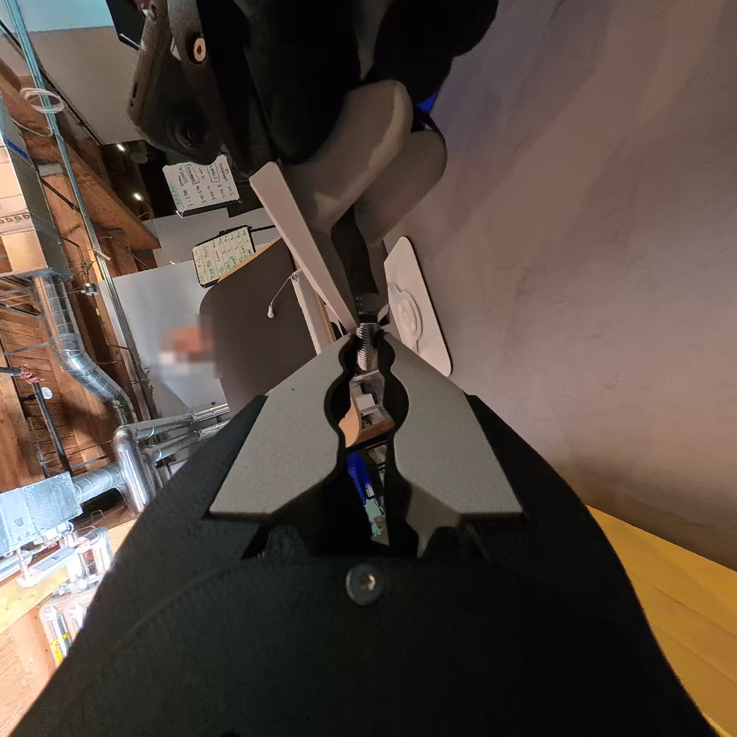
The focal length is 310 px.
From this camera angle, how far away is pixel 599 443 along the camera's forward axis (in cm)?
26.0

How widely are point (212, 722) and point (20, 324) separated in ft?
16.12

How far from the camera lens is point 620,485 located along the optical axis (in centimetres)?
25.4

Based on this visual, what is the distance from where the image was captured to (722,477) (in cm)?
18.5

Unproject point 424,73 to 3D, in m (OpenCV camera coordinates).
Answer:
(0.021, -0.110, 0.115)

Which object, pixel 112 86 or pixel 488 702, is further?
pixel 112 86

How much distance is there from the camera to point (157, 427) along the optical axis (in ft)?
10.72

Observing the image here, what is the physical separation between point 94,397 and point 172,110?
4.65 m

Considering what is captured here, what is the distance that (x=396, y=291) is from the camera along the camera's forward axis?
21.71 inches

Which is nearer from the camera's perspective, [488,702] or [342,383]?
[488,702]

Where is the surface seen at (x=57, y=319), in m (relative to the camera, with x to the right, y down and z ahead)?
(-2.766, -0.435, 2.749)

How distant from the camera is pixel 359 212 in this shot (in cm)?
14.2

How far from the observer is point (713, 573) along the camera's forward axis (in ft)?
0.63

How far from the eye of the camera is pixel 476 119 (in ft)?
0.89

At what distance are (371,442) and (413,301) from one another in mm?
1740

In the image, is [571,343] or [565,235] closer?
[565,235]

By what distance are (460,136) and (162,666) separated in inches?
15.06
